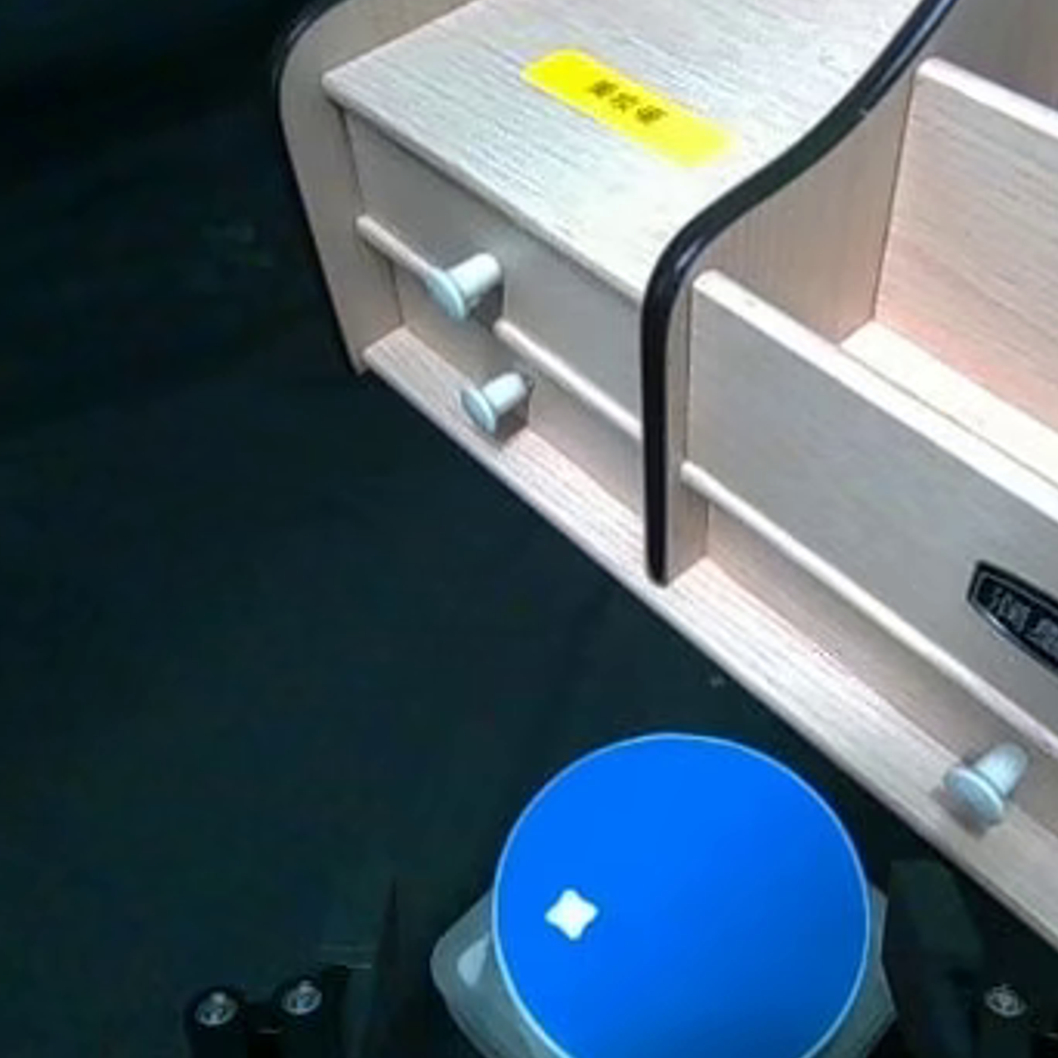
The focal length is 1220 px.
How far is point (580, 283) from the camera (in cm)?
23.1
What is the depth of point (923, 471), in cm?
18.5
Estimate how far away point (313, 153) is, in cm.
27.0
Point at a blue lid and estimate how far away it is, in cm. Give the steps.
Pixel: (679, 901)
Endpoints: (497, 897), (872, 938)
Size in pixels = sqrt((872 - 497)^2 + (938 - 897)^2) = 377 px
Physical size: about 5.3 cm
Distance from the camera = focal length * physical size / size in pixels = 1220 * 5.3 / 377 = 17.2 cm
